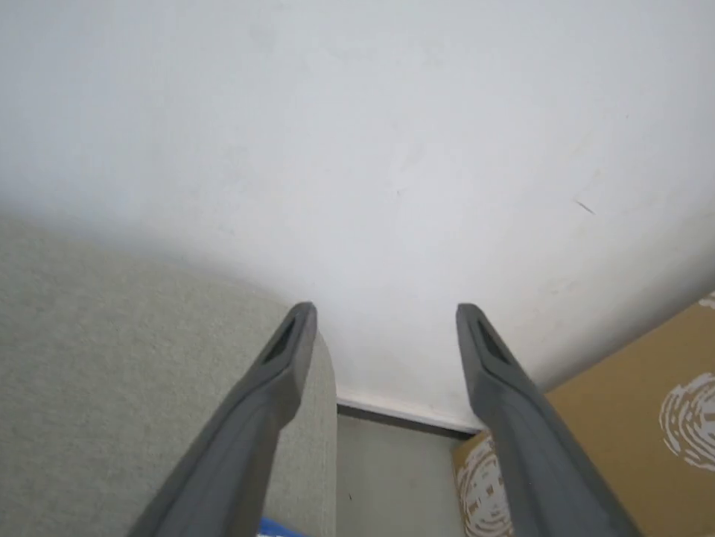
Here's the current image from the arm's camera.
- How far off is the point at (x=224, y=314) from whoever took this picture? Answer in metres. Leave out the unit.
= 0.365
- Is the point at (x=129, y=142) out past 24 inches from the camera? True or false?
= False.
